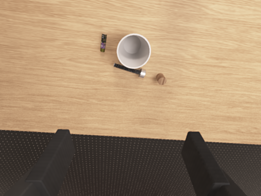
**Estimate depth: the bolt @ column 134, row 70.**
approx. 444 millimeters

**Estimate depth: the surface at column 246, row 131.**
approx. 647 millimeters

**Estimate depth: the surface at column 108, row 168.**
approx. 2134 millimeters

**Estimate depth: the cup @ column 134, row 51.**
approx. 428 millimeters

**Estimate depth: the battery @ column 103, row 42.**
approx. 402 millimeters

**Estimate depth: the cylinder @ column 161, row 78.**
approx. 446 millimeters

